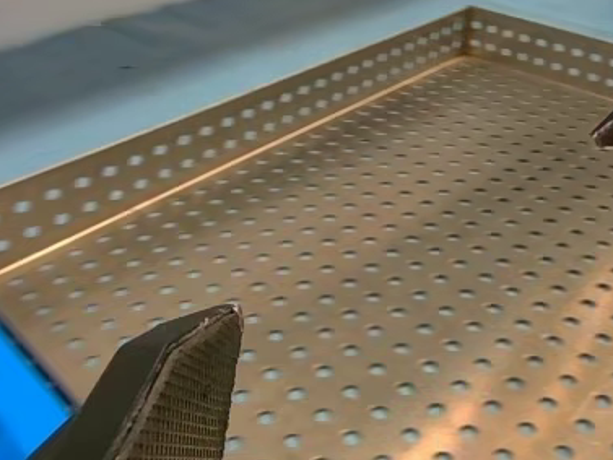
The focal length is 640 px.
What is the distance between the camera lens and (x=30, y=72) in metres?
0.508

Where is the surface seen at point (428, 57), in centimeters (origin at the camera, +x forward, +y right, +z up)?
(46.1, 8.9, 12.5)

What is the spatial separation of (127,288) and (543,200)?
0.214 meters

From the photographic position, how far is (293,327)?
275 mm

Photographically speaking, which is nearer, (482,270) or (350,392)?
(350,392)

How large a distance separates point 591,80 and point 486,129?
10.6 cm

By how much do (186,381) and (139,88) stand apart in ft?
1.415

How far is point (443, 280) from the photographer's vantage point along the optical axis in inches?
11.47

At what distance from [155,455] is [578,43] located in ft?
1.476

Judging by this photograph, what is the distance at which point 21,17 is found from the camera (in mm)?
555

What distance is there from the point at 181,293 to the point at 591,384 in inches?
7.04

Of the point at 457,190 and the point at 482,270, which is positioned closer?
the point at 482,270

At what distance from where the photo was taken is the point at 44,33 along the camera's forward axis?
57.0cm

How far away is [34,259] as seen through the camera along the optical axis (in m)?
0.330

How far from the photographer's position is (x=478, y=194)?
1.118ft

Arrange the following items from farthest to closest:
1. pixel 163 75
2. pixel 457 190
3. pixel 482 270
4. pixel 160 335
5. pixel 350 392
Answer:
pixel 163 75 > pixel 457 190 > pixel 482 270 > pixel 350 392 > pixel 160 335

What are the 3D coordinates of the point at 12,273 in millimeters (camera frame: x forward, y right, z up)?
(322, -137, -21)

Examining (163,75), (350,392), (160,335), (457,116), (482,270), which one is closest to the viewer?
(160,335)

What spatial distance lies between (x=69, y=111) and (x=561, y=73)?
0.350 meters

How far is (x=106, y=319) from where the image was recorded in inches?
11.44

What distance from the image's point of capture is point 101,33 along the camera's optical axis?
1.861 ft

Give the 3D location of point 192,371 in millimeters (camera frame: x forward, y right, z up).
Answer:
(86, -15, -19)

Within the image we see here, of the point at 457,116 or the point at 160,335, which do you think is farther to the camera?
the point at 457,116
